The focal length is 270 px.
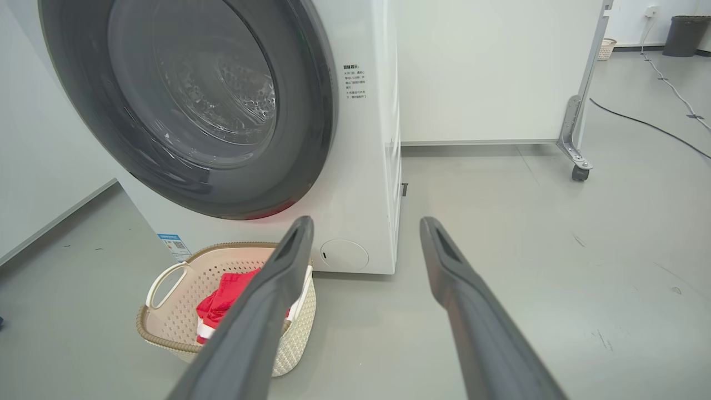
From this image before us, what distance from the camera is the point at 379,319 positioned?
574 mm

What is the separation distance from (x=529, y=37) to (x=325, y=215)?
81.9 cm

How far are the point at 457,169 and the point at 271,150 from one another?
31.17 inches

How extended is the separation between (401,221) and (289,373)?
19.78 inches

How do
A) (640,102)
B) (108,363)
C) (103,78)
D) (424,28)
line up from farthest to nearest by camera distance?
(640,102) → (424,28) → (108,363) → (103,78)

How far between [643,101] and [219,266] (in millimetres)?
2123

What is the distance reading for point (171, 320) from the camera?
507mm

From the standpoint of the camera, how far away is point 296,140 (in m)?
0.41

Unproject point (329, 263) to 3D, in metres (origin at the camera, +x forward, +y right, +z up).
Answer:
(0.633, -0.059, -0.105)

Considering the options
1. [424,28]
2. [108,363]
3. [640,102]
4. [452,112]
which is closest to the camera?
[108,363]

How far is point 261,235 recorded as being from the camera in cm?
60.4

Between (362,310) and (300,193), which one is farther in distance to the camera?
(362,310)

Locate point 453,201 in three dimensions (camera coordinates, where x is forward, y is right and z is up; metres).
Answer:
(0.880, 0.316, 0.052)

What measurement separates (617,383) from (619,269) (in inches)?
11.41

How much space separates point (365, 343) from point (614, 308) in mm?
507

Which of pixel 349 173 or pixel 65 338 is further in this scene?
pixel 65 338

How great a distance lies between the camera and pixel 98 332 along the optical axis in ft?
2.05

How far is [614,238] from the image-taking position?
674 mm

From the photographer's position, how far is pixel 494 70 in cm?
86.6

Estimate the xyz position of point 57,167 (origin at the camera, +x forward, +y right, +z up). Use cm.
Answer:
(95.8, -109.4, 18.0)

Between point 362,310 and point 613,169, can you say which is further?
point 613,169

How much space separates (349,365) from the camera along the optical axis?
50.6 cm

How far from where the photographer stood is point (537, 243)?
0.70 metres
